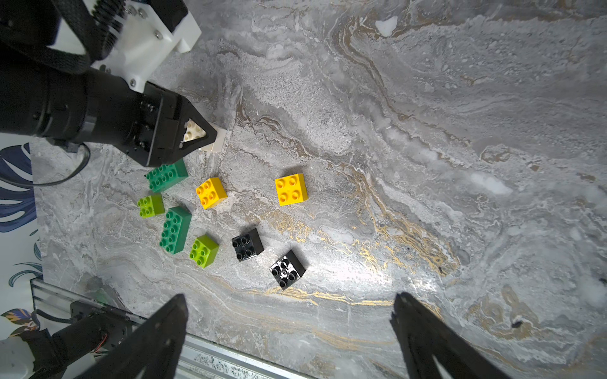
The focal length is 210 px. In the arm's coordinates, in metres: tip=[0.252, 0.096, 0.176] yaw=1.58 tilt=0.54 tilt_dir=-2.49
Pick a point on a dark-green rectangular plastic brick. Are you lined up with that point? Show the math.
Dark-green rectangular plastic brick: at (165, 175)
Going straight down, the gripper lands at: (343, 225)
Gap right in the picture ~ -0.268 m
Gap up in the picture ~ 0.054 m
Picture right, in the arm's axes = (cos(yaw), sin(yaw)) = (cos(1.58), sin(1.58)) = (-0.009, 1.000)
Picture up, in the arm's axes = (-sin(yaw), cos(yaw)) = (-1.000, -0.009)
Move = gap right * picture right + gap up * picture up = -0.268 * (-0.009, 1.000) + 0.054 * (-1.000, -0.009) = (-0.052, -0.268) m
Target = tip + move = (0.252, 0.096) + (-0.052, -0.268) = (0.200, -0.172) m
Distance to move = sqrt((-0.052)**2 + (-0.268)**2) = 0.273 m
Lined up (within 0.02 m)? 0.273 >= 0.02, so no
